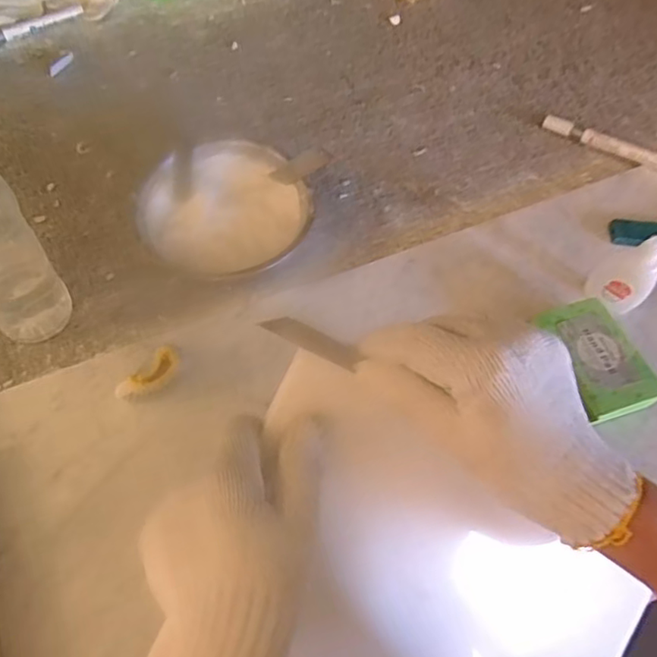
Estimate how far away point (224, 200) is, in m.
0.511
